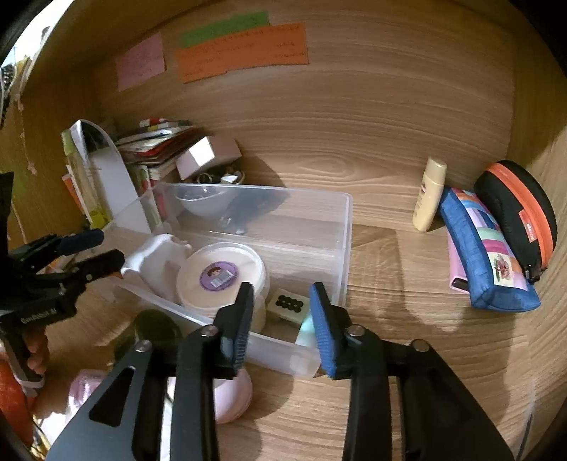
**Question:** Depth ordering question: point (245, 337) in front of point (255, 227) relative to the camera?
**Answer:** yes

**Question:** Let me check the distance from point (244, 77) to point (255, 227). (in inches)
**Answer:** 8.5 inches

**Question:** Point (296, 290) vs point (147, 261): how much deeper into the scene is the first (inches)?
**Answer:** 1.8 inches

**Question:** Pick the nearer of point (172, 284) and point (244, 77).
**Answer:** point (172, 284)

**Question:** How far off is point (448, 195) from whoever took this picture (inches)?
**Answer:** 8.7 inches

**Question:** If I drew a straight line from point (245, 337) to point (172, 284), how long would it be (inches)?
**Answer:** 4.4 inches

